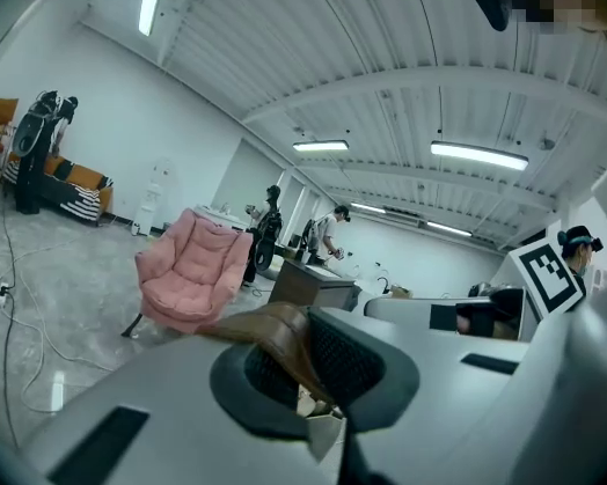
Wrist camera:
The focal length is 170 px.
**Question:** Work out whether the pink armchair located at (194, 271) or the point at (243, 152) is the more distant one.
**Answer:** the point at (243, 152)

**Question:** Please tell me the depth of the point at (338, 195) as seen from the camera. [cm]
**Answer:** Roughly 513.0 cm.

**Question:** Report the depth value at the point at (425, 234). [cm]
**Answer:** Approximately 456.7 cm.

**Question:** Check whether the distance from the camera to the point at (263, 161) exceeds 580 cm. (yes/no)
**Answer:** no

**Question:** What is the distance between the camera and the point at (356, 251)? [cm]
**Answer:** 571.5 cm, roughly.

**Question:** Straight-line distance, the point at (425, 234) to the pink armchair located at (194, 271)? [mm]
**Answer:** approx 5601 mm

